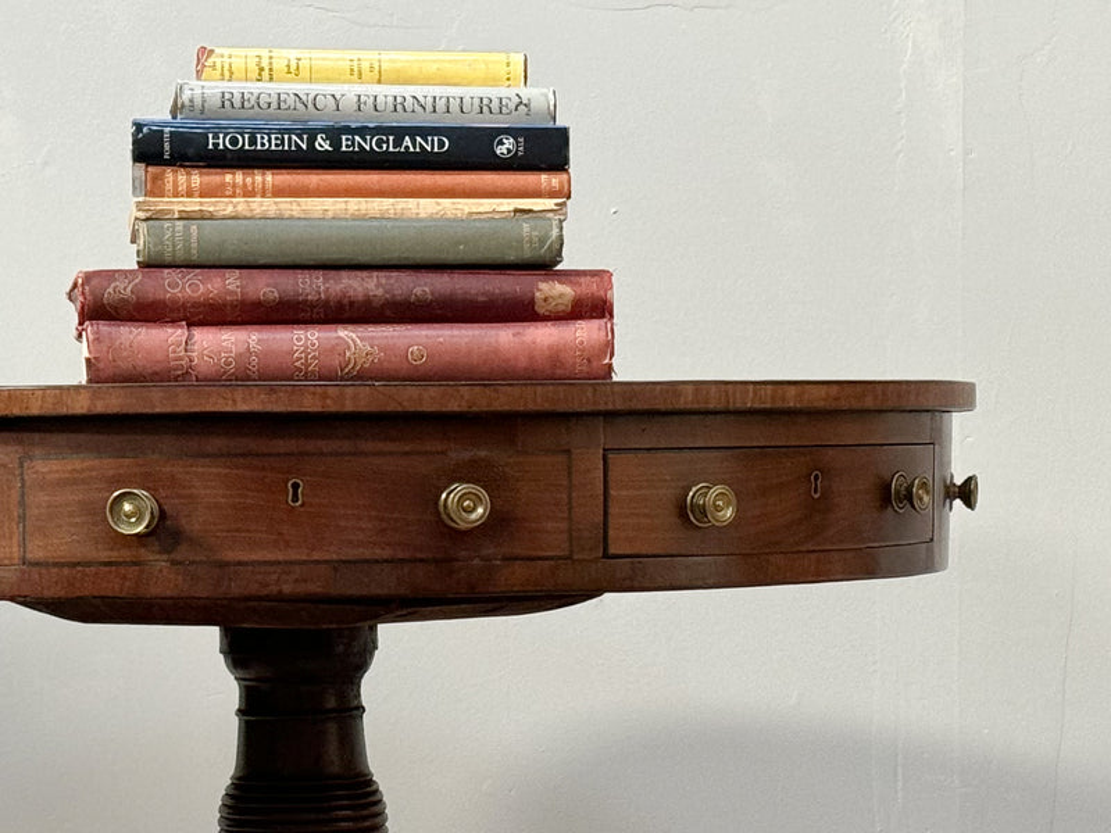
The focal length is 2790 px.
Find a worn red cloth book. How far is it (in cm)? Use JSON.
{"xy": [340, 296], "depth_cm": 186.3}
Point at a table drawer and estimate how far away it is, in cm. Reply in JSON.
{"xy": [297, 506], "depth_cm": 169.7}
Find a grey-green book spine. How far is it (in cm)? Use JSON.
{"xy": [347, 242], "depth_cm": 188.5}
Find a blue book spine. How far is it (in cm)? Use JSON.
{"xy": [349, 143], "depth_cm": 190.6}
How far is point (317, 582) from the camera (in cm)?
169.2
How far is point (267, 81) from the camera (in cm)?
196.9
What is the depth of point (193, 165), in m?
1.885
